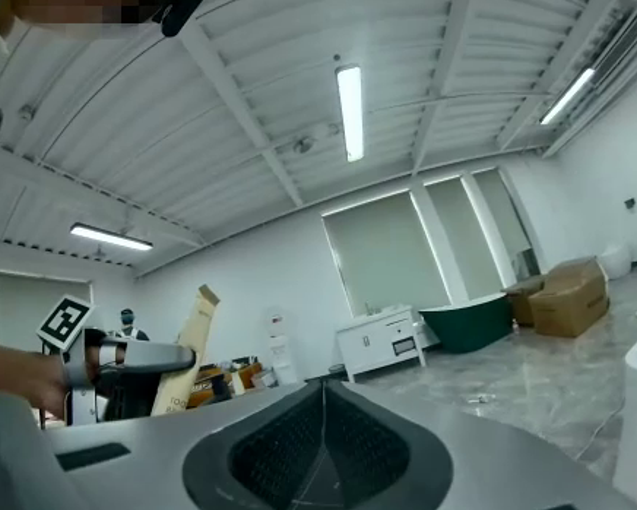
**Question:** what depth is the spot at <414, 257> at
Measure in meters. Round it.
**Answer:** 3.3 metres

**Question:** quick q: the tube at <184, 336> under 0.4 metres from the cam?
**Answer:** yes

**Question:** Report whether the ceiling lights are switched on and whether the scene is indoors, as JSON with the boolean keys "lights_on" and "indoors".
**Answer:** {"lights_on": true, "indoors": true}

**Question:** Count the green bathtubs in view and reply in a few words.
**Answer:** One green bathtub.

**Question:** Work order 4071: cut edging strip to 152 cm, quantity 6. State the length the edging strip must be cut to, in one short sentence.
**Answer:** The edging strip must be cut to 152 cm.

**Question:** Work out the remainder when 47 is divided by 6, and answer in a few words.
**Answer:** The remainder is 5.

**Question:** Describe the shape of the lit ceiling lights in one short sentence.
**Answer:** The ceiling lights are long, narrow rectangles.

